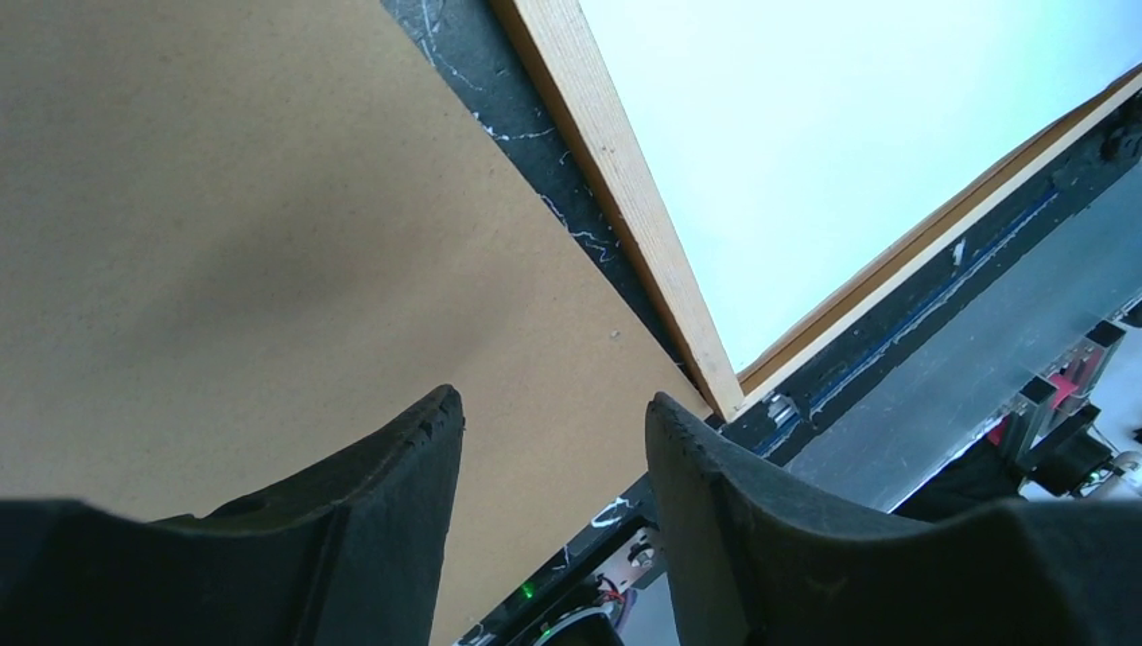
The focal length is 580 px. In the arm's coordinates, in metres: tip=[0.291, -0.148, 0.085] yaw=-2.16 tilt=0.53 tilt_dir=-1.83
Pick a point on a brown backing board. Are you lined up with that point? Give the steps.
Brown backing board: pixel (291, 256)
Where the gripper would land: (460, 274)
Offset right in the picture ~ -0.047 m
Offset up in the picture ~ 0.022 m
Picture right, in the arm's axes = (cos(yaw), sin(yaw)) = (cos(-2.16), sin(-2.16)) = (-0.556, -0.831)
Picture up, in the arm's axes = (-sin(yaw), cos(yaw)) = (0.831, -0.556)
Move = offset right * picture right + offset up * picture up = -0.047 * (-0.556, -0.831) + 0.022 * (0.831, -0.556) = (0.044, 0.027) m
Goal = tip + move = (0.291, -0.148) + (0.044, 0.027) = (0.335, -0.121) m
Length of the move = sqrt(0.044**2 + 0.027**2) = 0.052 m
Lined up (within 0.02 m)? 0.052 >= 0.02, so no
